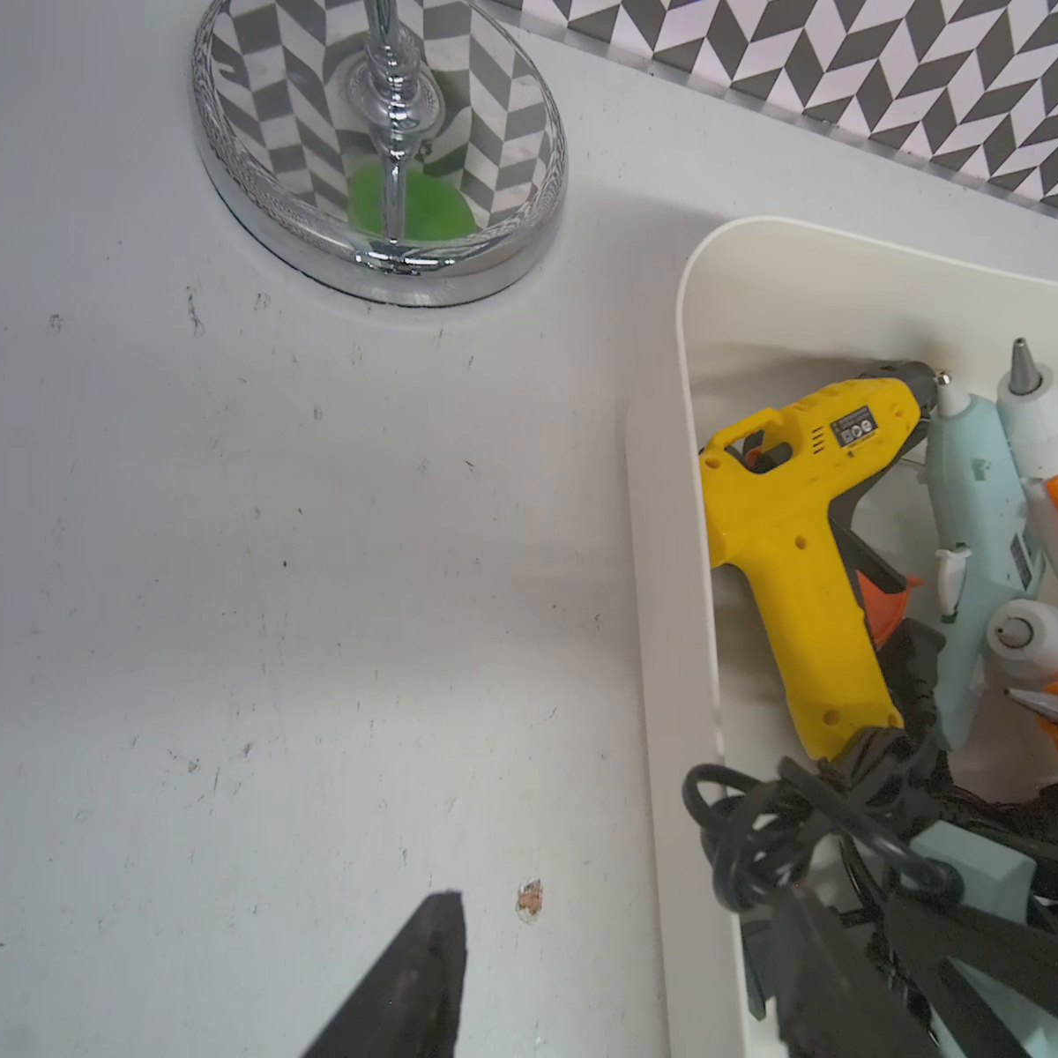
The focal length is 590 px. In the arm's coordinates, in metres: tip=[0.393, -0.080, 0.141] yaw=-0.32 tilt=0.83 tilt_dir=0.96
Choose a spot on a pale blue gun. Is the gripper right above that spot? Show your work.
Pale blue gun: pixel (989, 553)
Where the gripper would land: (456, 810)
Error right in the image ~ 0.208 m
Error up in the image ~ 0.091 m
Image right, in the arm's axes = (cos(yaw), sin(yaw)) = (cos(-0.32), sin(-0.32)) = (0.949, -0.315)
Image up, in the arm's axes = (-sin(yaw), cos(yaw)) = (0.315, 0.949)
Move = error right * image right + error up * image up = 0.208 * (0.949, -0.315) + 0.091 * (0.315, 0.949) = (0.226, 0.021) m
Goal = tip + move = (0.393, -0.080) + (0.226, 0.021) = (0.619, -0.059) m
Distance to move = sqrt(0.226**2 + 0.021**2) = 0.227 m
Lined up (within 0.02 m)? 0.227 >= 0.02, so no
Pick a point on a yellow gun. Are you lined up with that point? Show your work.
Yellow gun: pixel (783, 490)
Where the gripper would land: (456, 810)
Error right in the image ~ 0.103 m
Error up in the image ~ 0.100 m
Image right, in the arm's axes = (cos(yaw), sin(yaw)) = (cos(-0.32), sin(-0.32)) = (0.949, -0.315)
Image up, in the arm's axes = (-sin(yaw), cos(yaw)) = (0.315, 0.949)
Move = error right * image right + error up * image up = 0.103 * (0.949, -0.315) + 0.100 * (0.315, 0.949) = (0.129, 0.062) m
Goal = tip + move = (0.393, -0.080) + (0.129, 0.062) = (0.522, -0.018) m
Distance to move = sqrt(0.129**2 + 0.062**2) = 0.143 m
Lined up (within 0.02 m)? 0.143 >= 0.02, so no
